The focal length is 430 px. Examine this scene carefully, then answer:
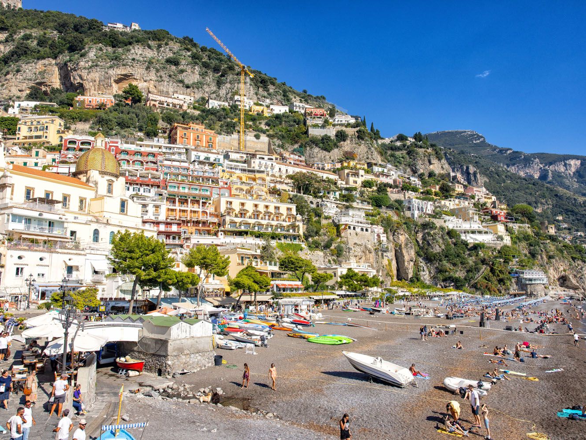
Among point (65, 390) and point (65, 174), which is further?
point (65, 174)

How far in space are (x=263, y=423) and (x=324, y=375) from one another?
6.58 m

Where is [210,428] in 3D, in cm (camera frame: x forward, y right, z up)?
(1235, -241, -607)

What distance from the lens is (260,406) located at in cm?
1485

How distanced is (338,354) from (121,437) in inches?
652

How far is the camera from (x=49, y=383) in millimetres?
14432

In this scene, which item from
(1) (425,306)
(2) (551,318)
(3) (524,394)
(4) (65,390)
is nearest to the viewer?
(4) (65,390)

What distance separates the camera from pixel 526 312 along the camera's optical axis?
195 ft

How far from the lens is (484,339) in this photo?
1319 inches

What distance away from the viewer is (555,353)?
1114 inches

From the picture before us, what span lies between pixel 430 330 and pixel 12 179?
120 feet

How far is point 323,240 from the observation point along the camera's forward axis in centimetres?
7212

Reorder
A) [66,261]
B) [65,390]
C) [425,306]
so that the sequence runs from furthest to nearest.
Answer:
[425,306] → [66,261] → [65,390]

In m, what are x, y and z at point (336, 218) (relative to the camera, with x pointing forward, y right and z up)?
(78.93, 8.10, 0.26)

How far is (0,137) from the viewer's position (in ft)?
118

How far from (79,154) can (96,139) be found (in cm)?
2083

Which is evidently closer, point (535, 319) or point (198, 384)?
point (198, 384)

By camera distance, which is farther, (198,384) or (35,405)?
(198,384)

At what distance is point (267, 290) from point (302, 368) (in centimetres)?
2680

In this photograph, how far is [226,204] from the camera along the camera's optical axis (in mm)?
67237

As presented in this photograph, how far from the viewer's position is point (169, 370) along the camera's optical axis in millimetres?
17786

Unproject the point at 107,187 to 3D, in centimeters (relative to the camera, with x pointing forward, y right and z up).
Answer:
(4294, -1887, 327)

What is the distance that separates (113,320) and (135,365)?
2.52 m
